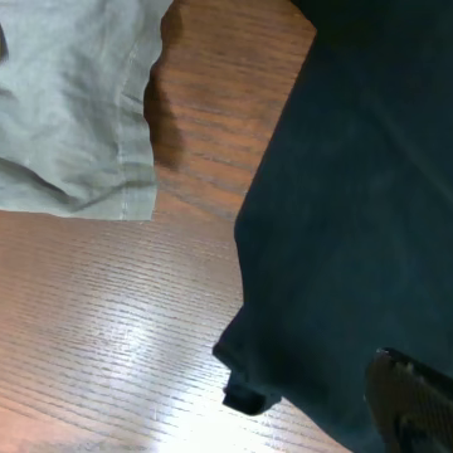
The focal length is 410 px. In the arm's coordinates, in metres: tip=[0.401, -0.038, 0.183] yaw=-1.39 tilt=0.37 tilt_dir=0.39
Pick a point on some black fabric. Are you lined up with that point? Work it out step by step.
Black fabric: pixel (403, 232)
Where the gripper would land: (193, 249)
Gap right in the image ~ 0.139 m
Gap up in the image ~ 0.014 m
Image right, in the arm's axes = (cos(yaw), sin(yaw)) = (cos(-1.39), sin(-1.39)) = (0.180, -0.984)
Image up, in the arm's axes = (-sin(yaw), cos(yaw)) = (0.984, 0.180)
Move = gap right * image right + gap up * image up = 0.139 * (0.180, -0.984) + 0.014 * (0.984, 0.180) = (0.039, -0.134) m
Target = tip + move = (0.401, -0.038) + (0.039, -0.134) = (0.440, -0.172) m
Distance to move = sqrt(0.039**2 + (-0.134)**2) = 0.140 m
Lined up (within 0.02 m)? 0.140 >= 0.02, so no
